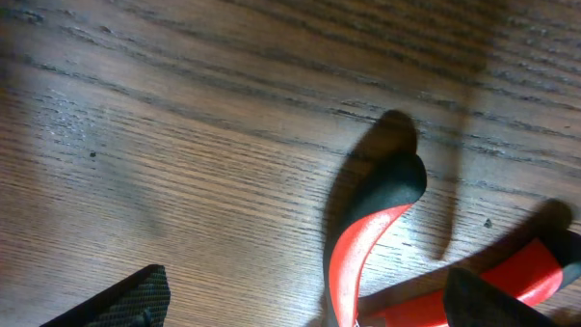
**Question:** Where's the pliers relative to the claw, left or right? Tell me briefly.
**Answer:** Right, as far as I can tell.

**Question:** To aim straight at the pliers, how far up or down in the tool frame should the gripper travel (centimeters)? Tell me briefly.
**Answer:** The pliers are 1.4 centimeters up.

